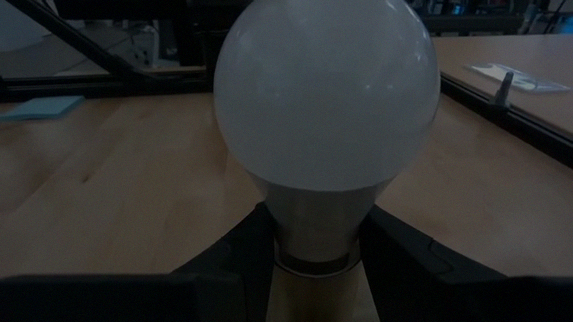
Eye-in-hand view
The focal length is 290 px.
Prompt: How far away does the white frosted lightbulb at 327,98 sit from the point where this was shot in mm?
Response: 58

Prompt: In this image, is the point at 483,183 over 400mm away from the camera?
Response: No.

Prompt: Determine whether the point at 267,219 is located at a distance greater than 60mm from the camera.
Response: Yes.

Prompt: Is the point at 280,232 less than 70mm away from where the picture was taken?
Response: No.

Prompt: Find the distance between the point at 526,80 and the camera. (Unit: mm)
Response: 552

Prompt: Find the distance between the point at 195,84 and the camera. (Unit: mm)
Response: 482

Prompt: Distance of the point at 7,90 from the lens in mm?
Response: 459

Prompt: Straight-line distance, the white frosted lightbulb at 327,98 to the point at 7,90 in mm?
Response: 615

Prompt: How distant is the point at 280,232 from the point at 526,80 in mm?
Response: 675

